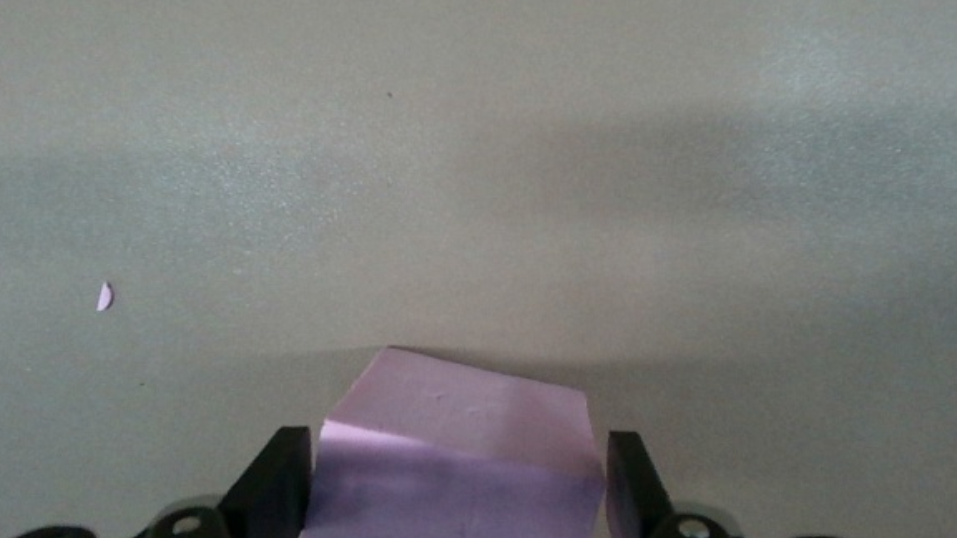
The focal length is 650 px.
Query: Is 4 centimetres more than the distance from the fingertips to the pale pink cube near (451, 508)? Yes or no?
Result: Yes
